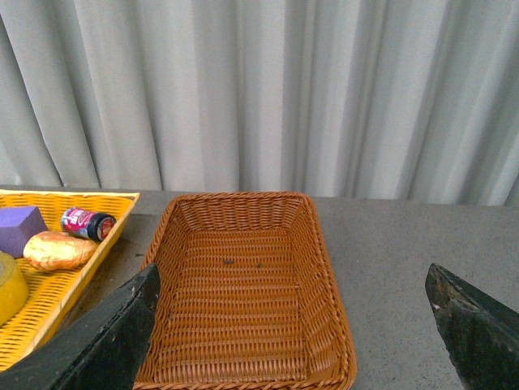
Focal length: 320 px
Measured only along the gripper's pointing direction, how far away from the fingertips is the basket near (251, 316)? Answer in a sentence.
Along where the gripper points, the separation between its tips and the basket near (251, 316) is 0.20 m.
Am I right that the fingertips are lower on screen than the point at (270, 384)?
No.
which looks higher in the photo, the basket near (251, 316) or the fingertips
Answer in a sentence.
The fingertips are higher in the photo.
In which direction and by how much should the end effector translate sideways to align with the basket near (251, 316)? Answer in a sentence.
Centering the tool tip on the basket near (251, 316) calls for a sideways translation of 0.02 m to the left.
